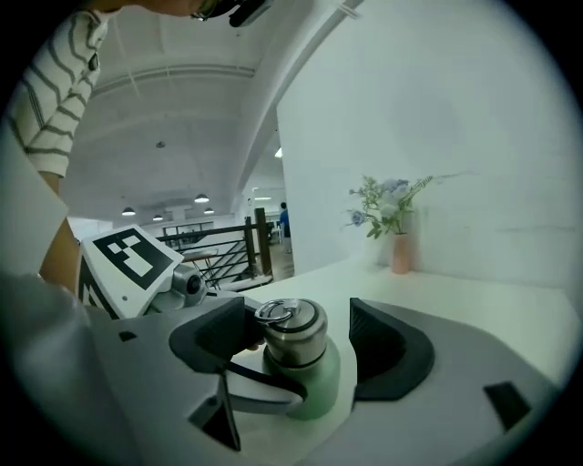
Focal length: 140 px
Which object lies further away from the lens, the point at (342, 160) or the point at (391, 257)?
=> The point at (342, 160).
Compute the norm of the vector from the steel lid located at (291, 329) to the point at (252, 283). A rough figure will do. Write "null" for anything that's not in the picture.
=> 219 cm.
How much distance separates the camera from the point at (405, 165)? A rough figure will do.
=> 34 cm.
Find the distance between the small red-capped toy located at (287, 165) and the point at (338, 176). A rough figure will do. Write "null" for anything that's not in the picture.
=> null
